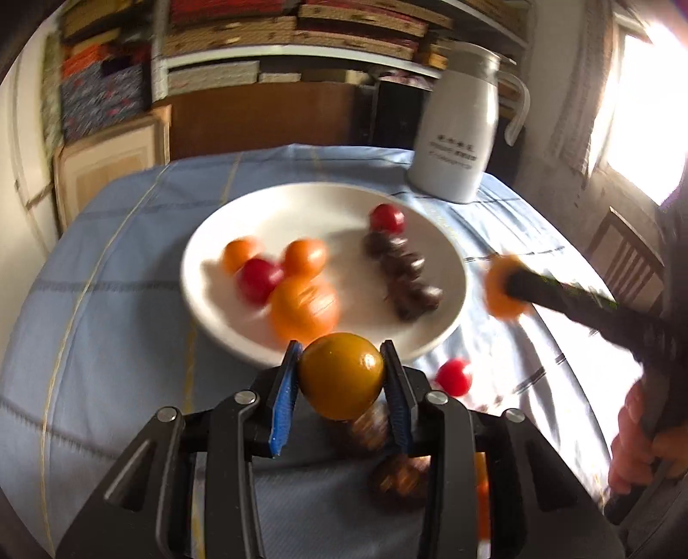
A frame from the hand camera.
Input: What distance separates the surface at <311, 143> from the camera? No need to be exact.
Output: 1.01 meters
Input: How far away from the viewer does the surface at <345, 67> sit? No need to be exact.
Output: 0.89 meters
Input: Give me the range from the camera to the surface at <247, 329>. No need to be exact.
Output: 0.18 meters
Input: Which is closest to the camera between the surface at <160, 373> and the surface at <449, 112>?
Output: the surface at <160, 373>
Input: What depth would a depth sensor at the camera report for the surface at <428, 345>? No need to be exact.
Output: 0.16 meters
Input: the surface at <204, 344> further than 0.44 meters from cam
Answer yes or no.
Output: no
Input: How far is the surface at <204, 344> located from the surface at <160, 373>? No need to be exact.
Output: 0.04 meters
